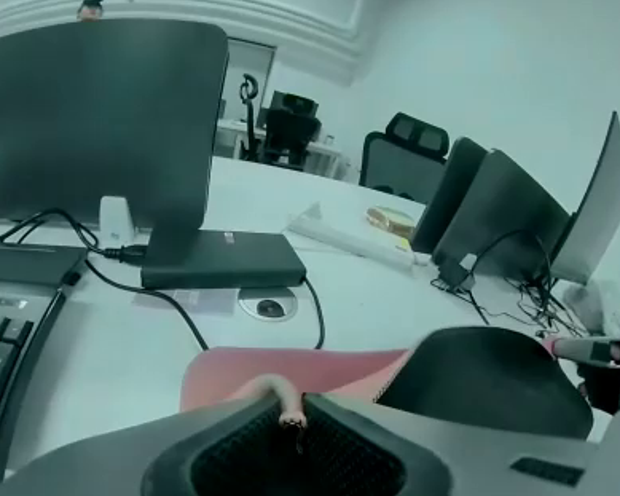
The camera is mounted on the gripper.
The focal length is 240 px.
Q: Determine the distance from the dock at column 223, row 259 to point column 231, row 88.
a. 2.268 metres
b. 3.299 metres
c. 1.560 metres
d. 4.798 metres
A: b
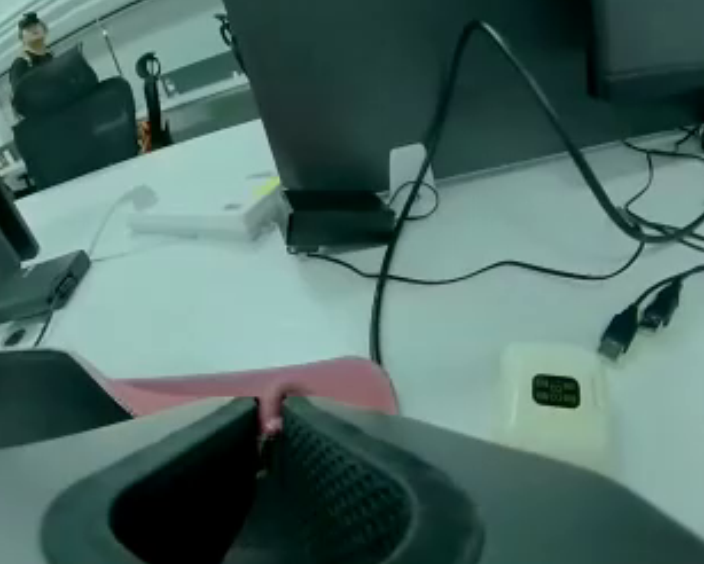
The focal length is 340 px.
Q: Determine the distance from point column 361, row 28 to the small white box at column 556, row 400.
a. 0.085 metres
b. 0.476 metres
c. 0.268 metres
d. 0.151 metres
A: c
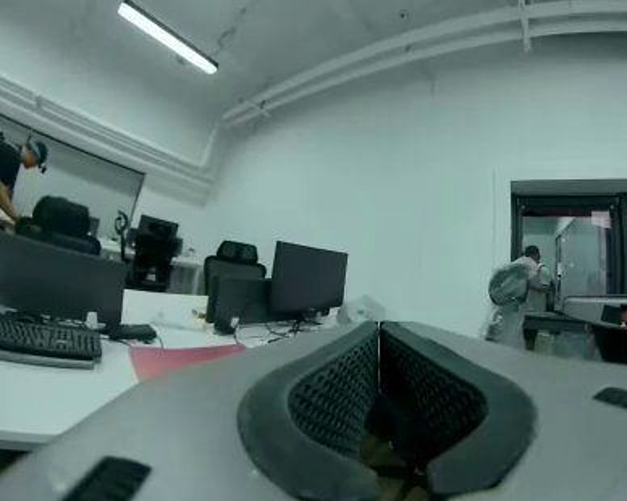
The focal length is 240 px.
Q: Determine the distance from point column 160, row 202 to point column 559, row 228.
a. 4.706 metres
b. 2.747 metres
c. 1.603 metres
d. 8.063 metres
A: a
